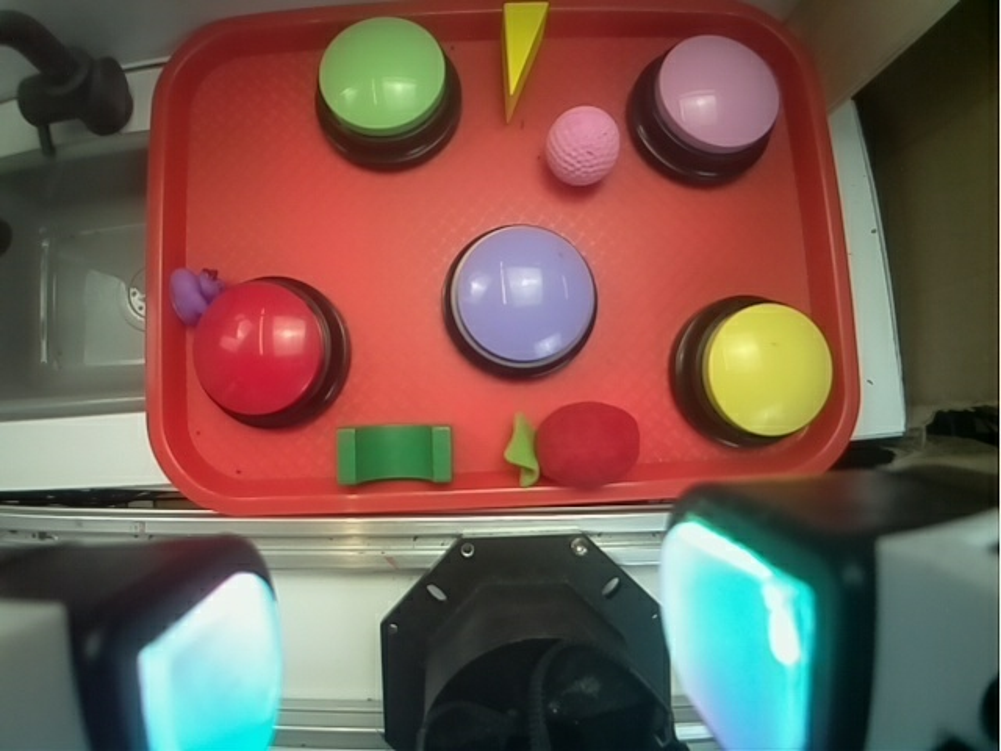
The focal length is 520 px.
### I'd like to know the width of the ball seen at (582, 144). I need it in centimeters. Number only.
4.1

### How broad is the pink button seen at (713, 97) in centimeters? Number only.
7.1

### What is the direct line distance between the ball seen at (582, 144) and the pink button seen at (713, 97) in centimeters? Number only.
8.1

### I want to know how far the pink button seen at (713, 97) is from the camera. I need it in centimeters. Number only.
27.6

